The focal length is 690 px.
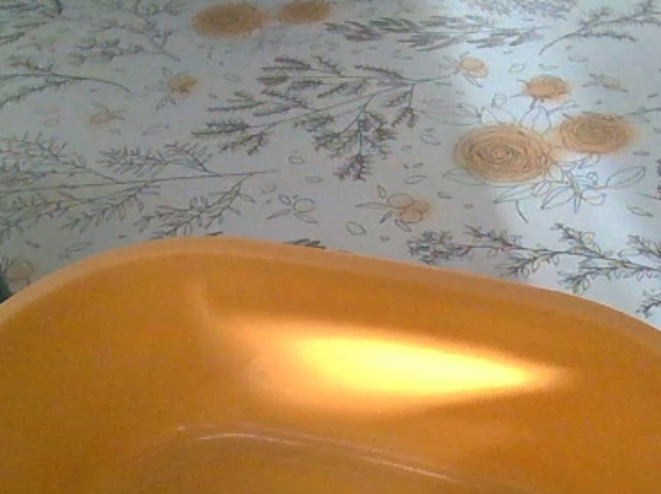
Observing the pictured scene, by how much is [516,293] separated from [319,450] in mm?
74

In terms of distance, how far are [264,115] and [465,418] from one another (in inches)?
7.35

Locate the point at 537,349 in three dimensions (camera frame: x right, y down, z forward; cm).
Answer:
(4.5, 2.2, 14.8)

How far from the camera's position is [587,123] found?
0.979 ft

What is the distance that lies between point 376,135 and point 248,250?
154mm

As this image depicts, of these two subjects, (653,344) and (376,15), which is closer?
(653,344)

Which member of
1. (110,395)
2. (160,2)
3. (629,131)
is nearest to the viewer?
(110,395)

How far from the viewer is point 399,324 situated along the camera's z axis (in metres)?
0.157

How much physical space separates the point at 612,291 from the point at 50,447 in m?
0.176

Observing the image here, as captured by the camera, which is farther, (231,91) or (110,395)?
(231,91)

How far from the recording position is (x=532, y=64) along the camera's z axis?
335 mm

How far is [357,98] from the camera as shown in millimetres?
322

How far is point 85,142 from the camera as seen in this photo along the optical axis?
30.8 centimetres

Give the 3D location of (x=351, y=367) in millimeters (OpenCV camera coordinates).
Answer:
(5, 31, 174)

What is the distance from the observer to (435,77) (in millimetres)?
331

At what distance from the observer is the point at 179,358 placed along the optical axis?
0.568 ft

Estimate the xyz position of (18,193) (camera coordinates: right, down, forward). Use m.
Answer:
(-0.126, -0.021, 0.285)

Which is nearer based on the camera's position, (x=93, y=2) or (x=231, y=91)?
(x=231, y=91)

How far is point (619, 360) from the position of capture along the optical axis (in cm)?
13.8

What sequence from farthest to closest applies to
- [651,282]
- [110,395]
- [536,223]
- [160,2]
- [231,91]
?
[160,2] > [231,91] > [536,223] > [651,282] > [110,395]

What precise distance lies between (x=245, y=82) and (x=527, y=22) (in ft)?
0.491

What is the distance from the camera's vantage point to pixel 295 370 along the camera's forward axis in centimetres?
17.8

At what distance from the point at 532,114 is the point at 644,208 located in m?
0.071
